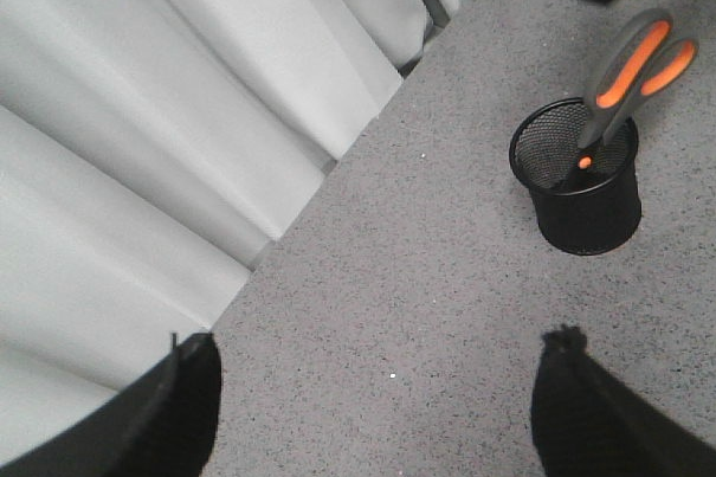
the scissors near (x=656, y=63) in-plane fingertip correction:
17.4 cm right, 3.1 cm up.
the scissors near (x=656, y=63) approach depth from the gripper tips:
27.0 cm.
